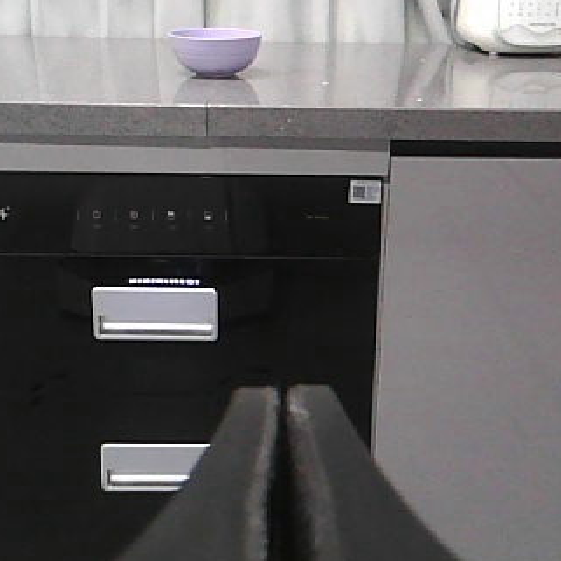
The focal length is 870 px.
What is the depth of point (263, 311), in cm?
114.1
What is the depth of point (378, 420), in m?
1.195
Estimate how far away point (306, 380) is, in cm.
117.5
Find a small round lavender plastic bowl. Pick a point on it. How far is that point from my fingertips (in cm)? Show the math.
Where the fingertips would meet: pixel (286, 452), depth ≈ 12.0 cm
Small round lavender plastic bowl: pixel (214, 51), depth ≈ 117.7 cm
Ahead = object depth - fingertip depth = 117.7 - 12.0 = 105.7 cm
Right of the fingertips ≈ -9.8 cm
Down from the fingertips ≈ -28.0 cm
Total distance = sqrt(ahead^2 + right^2 + down^2) = sqrt(105.7^2 + (-9.8)^2 + (-28.0)^2) = 109.8 cm
